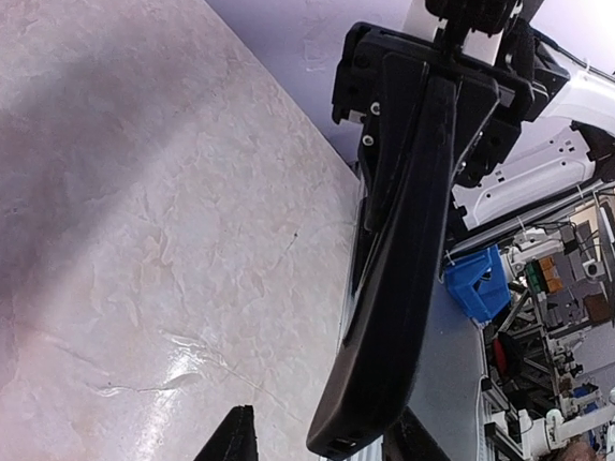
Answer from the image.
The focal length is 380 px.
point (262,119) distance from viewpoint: 18.6 in
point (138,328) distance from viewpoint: 9.1 in
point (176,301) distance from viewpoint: 10.4 in
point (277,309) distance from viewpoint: 13.8 in
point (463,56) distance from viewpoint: 6.6 in
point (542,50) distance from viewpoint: 9.8 in
